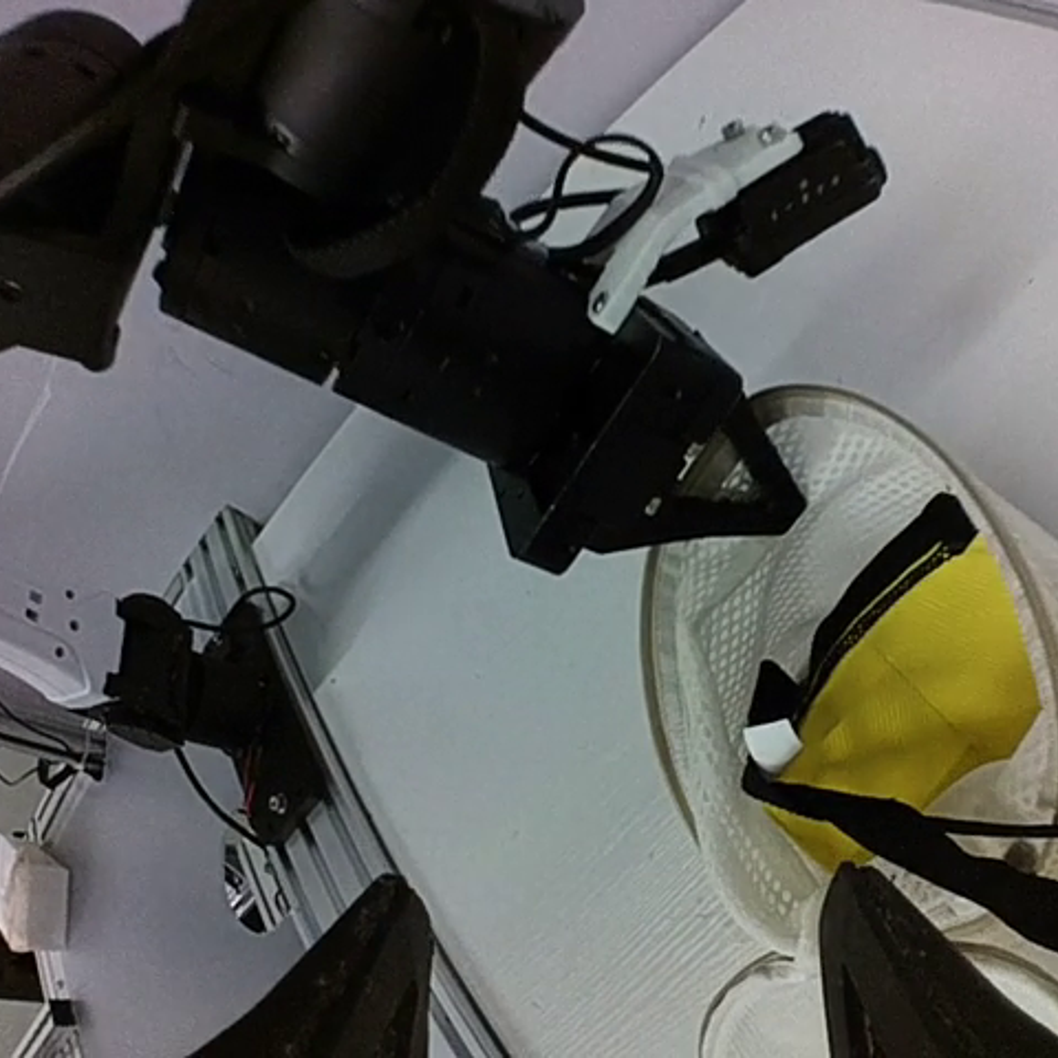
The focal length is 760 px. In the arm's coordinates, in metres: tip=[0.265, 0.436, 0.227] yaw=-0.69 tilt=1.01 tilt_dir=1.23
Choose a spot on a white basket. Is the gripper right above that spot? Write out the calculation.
White basket: at (730, 605)
Going straight down, the gripper lands at: (901, 875)
Error right in the picture: about -0.035 m
Error up in the picture: about 0.098 m
Picture right, in the arm's axes = (cos(yaw), sin(yaw)) = (cos(-0.69), sin(-0.69)) = (0.771, -0.637)
Picture up, in the arm's axes = (-sin(yaw), cos(yaw)) = (0.637, 0.771)
Move = error right * picture right + error up * picture up = -0.035 * (0.771, -0.637) + 0.098 * (0.637, 0.771) = (0.035, 0.098) m
Goal = tip + move = (0.265, 0.436) + (0.035, 0.098) = (0.300, 0.534) m
Length of the move = sqrt(0.035^2 + 0.098^2) = 0.104 m
Lined up (within 0.02 m)? 0.104 >= 0.02, so no
